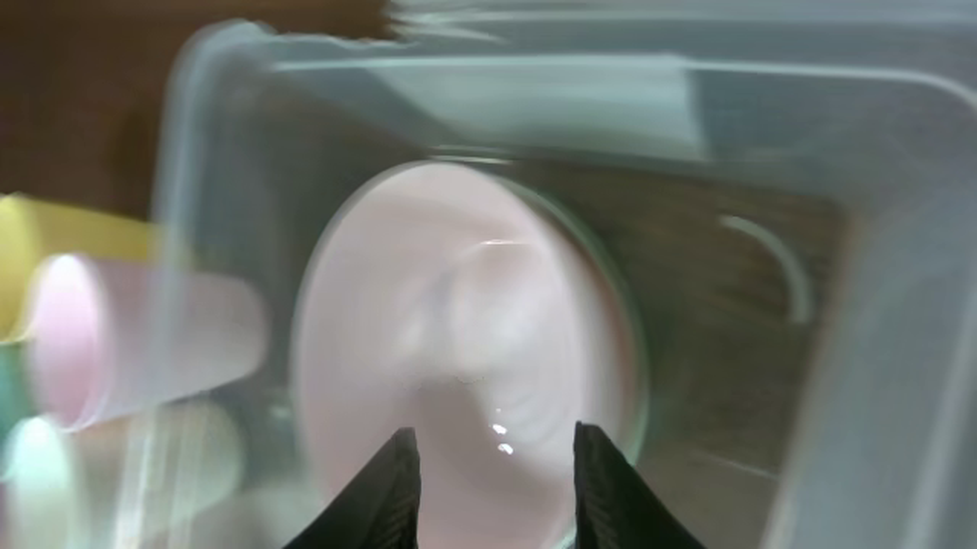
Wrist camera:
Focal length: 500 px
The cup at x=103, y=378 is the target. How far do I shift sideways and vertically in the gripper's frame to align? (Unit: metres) Left by 0.160 m; down by 0.055 m
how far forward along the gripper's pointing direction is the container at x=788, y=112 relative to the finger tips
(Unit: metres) 0.088 m
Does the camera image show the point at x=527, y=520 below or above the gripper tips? Below
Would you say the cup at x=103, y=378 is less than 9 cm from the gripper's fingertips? No
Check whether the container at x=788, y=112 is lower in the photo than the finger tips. No
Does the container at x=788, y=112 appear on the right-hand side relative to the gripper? Yes
